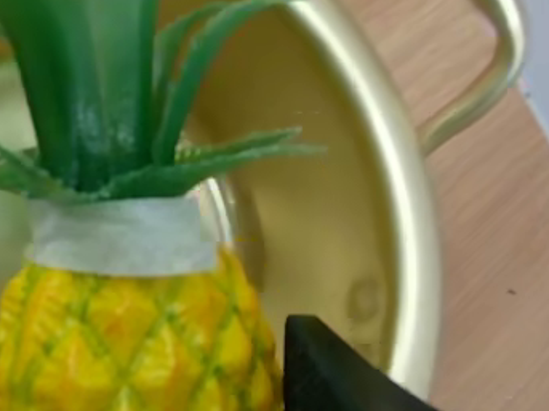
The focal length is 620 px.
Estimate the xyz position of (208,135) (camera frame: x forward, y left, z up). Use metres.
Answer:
(0.192, 0.021, 0.022)

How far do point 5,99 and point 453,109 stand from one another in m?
0.123

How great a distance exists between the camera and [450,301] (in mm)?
240

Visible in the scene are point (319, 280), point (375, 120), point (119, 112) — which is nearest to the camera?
point (119, 112)

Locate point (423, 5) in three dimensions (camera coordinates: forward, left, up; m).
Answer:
(0.253, -0.059, 0.081)

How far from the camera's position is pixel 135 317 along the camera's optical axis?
0.090 meters

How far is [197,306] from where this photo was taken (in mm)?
95

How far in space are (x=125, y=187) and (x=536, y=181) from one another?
0.718 feet

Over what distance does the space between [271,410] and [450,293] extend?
0.149 m

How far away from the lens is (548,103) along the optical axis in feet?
0.882

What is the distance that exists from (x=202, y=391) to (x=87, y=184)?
3.5 cm

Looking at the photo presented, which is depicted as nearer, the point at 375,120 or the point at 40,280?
the point at 40,280

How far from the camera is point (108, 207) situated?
0.093 meters

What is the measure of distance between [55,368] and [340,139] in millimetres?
87

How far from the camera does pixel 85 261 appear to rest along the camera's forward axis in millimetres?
92

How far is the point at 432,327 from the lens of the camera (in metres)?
0.140

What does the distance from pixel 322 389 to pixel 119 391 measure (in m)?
0.029

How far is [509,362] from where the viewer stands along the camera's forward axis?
250 mm

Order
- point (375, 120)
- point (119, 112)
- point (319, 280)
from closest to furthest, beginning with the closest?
point (119, 112)
point (375, 120)
point (319, 280)

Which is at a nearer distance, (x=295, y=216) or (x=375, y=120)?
(x=375, y=120)

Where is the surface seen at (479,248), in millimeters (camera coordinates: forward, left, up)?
(250, -78, -16)

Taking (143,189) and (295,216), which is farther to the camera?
(295,216)

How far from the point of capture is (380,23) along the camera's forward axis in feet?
0.792
